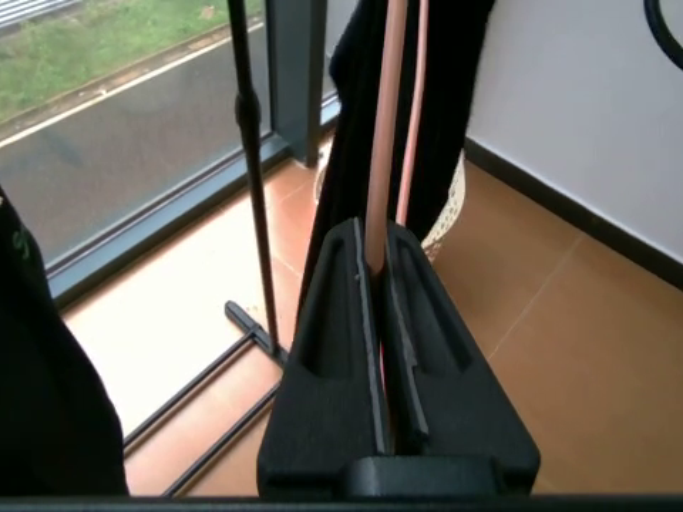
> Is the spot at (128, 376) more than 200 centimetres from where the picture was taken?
no
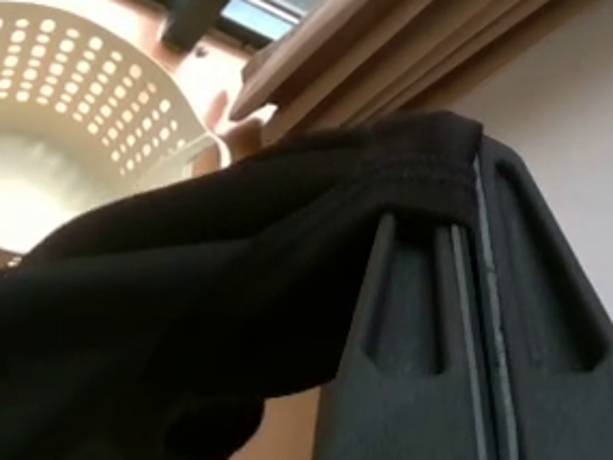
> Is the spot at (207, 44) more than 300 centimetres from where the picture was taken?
no
